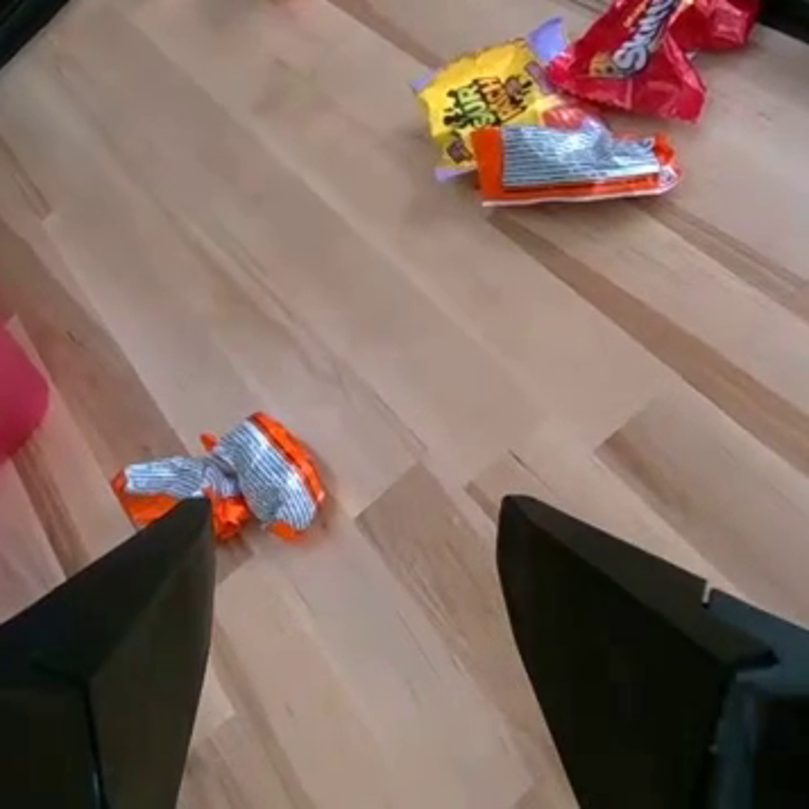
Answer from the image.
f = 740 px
If a tool sits on the left side of the red candy packet at <624, 69> in the camera's view and pushes it sideways, will the red candy packet at <624, 69> move away from the gripper? yes
Trading the positions of the yellow packet at <488, 91> and the red candy packet at <624, 69>, which of them, the yellow packet at <488, 91> or the red candy packet at <624, 69>, moves to the right? the yellow packet
